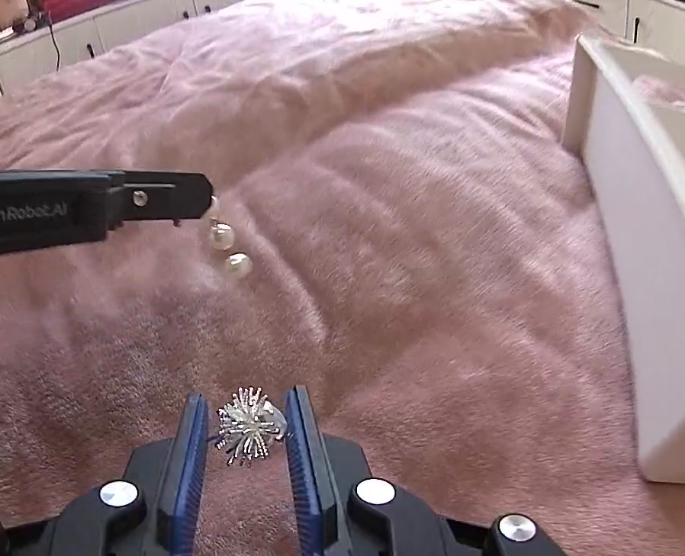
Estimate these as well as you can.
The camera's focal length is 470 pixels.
Which one is more distant from the lens: the spot at (x=327, y=153) or the spot at (x=187, y=442)? The spot at (x=327, y=153)
how far away is the spot at (x=135, y=126) from the camera in this shot 14.4 in
How far is the spot at (x=381, y=461) from me, looking through this camera? 7.4 in
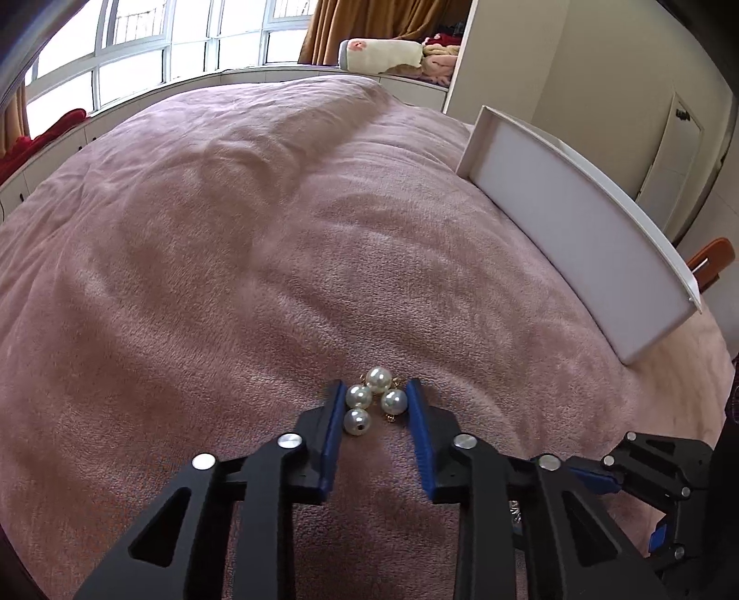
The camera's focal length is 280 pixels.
Which one is more distant from the lens: the spot at (x=240, y=219) or the spot at (x=385, y=324)? The spot at (x=240, y=219)
how far away is the spot at (x=315, y=307) from the camera in this shot 5.2 in
How far is the spot at (x=266, y=307) from me, looking through this camera? 5.0 in
